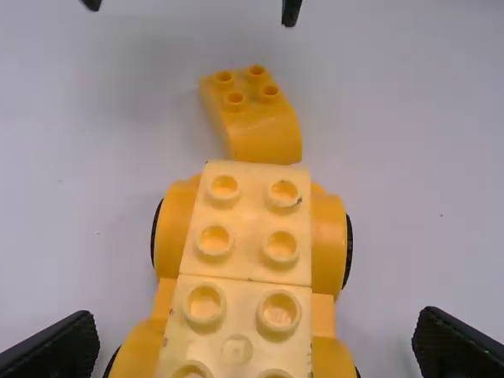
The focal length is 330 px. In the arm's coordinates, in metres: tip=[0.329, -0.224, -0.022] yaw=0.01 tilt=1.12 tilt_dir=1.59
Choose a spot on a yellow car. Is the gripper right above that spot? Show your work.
Yellow car: at (243, 264)
Spot straight below the gripper: (256, 327)
Gap right in the image ≈ -0.002 m
Gap up in the image ≈ 0.007 m
Image right, in the arm's axes = (cos(yaw), sin(yaw)) = (cos(0.01), sin(0.01)) = (1.000, 0.010)
Image up, in the arm's axes = (-sin(yaw), cos(yaw)) = (-0.010, 1.000)
Move = gap right * image right + gap up * image up = -0.002 * (1.000, 0.010) + 0.007 * (-0.010, 1.000) = (-0.002, 0.007) m
Goal = tip + move = (0.329, -0.224) + (-0.002, 0.007) = (0.327, -0.217) m
Length of the move = sqrt((-0.002)^2 + 0.007^2) = 0.007 m
Lined up (within 0.02 m)? 0.007 < 0.02, so yes
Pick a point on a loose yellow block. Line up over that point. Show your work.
Loose yellow block: at (265, 137)
Spot straight below the gripper: (256, 327)
Gap right in the image ≈ 0.005 m
Gap up in the image ≈ 0.077 m
Image right, in the arm's axes = (cos(yaw), sin(yaw)) = (cos(0.01), sin(0.01)) = (1.000, 0.010)
Image up, in the arm's axes = (-sin(yaw), cos(yaw)) = (-0.010, 1.000)
Move = gap right * image right + gap up * image up = 0.005 * (1.000, 0.010) + 0.077 * (-0.010, 1.000) = (0.004, 0.077) m
Goal = tip + move = (0.329, -0.224) + (0.004, 0.077) = (0.333, -0.147) m
Length of the move = sqrt(0.004^2 + 0.077^2) = 0.077 m
Lined up before the move (within 0.02 m)? 0.077 >= 0.02, so no
